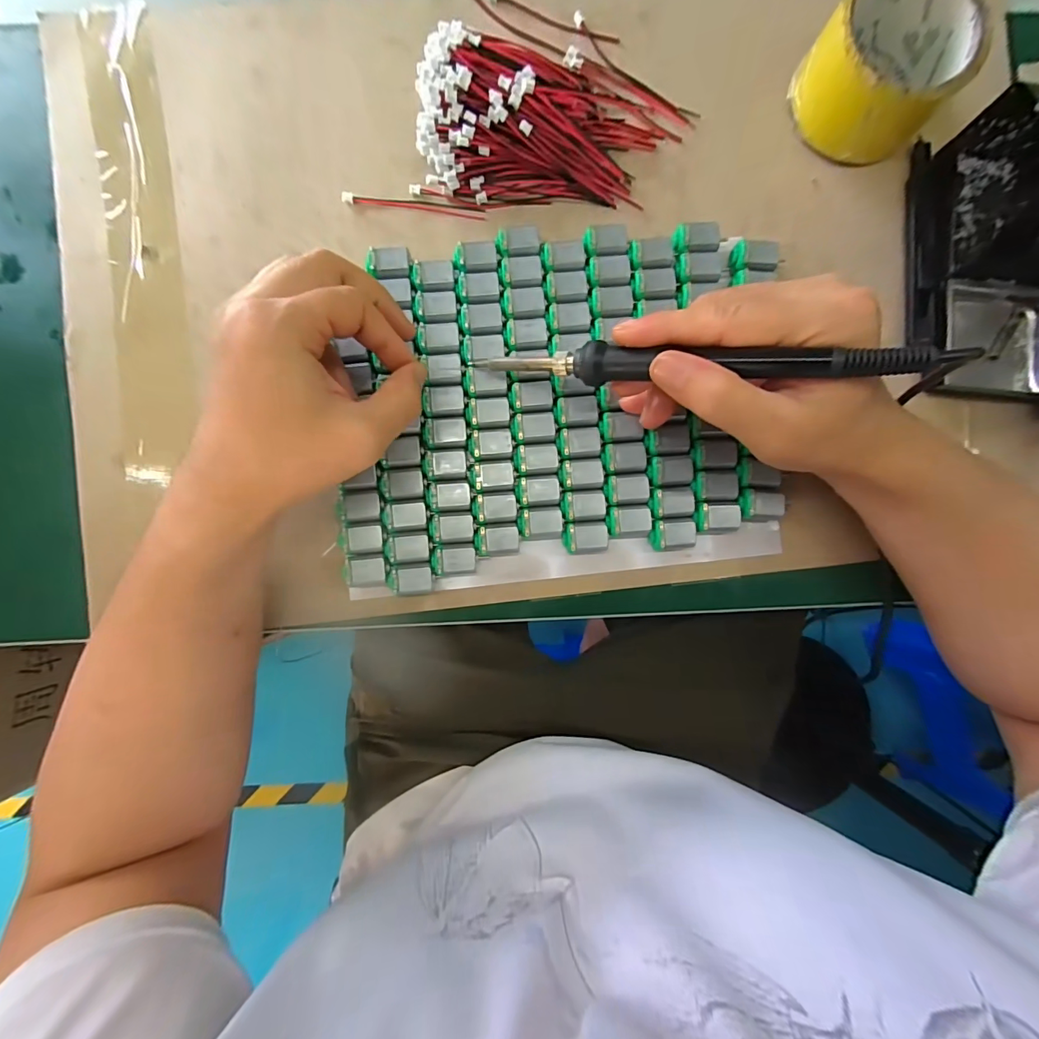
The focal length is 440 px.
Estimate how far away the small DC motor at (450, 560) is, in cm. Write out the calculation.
Opposite edges: (430, 560), (476, 560)
Physical size across the view ≈ 2.8 cm
Size in pixels = 476 − 430 = 46 px
Distance = focal length × physical size ÷ size in pixels = 440 × 2.8 ÷ 46 = 26.8 cm
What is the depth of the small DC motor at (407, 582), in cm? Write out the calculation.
Opposite edges: (387, 582), (432, 578)
Physical size across the view ≈ 2.8 cm
Size in pixels = √((432 − 387)² + (582 − 578)²) = 45 px
Distance = focal length × physical size ÷ size in pixels = 440 × 2.8 ÷ 45 = 27.4 cm
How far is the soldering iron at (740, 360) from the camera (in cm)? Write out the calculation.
Opposite edges: (475, 363), (964, 363)
Physical size across the view ≈ 23.0 cm
Size in pixels = 964 − 475 = 489 px
Distance = focal length × physical size ÷ size in pixels = 440 × 23.0 ÷ 489 = 20.7 cm
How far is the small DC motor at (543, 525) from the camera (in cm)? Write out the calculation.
Opposite edges: (517, 523), (563, 523)
Physical size across the view ≈ 2.8 cm
Size in pixels = 563 − 517 = 46 px
Distance = focal length × physical size ÷ size in pixels = 440 × 2.8 ÷ 46 = 26.8 cm
